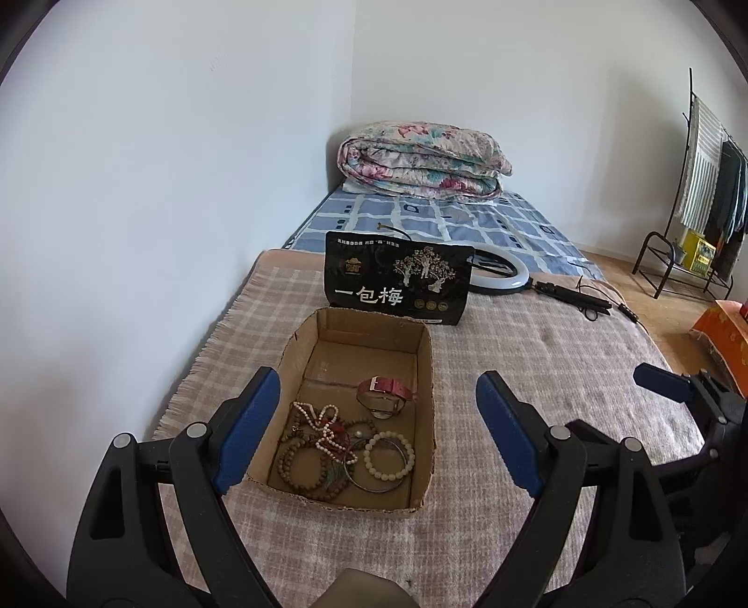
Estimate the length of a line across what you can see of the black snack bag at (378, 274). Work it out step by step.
Actual span ≈ 23.2 cm
Edge pixels: (325, 268), (468, 286)
Span in the image = √((468 − 325)² + (286 − 268)²) = 144 px
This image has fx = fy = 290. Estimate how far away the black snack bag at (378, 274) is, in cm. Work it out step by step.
Depth = focal length × actual span / span in the image = 290 × 23.2 / 144 = 46.7 cm
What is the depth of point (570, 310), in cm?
54.1
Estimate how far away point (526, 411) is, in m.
0.08
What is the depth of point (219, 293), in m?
0.47
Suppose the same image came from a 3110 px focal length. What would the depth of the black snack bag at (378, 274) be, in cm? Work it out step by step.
Depth = focal length × actual span / span in the image = 3110 × 23.2 / 144 = 501.1 cm
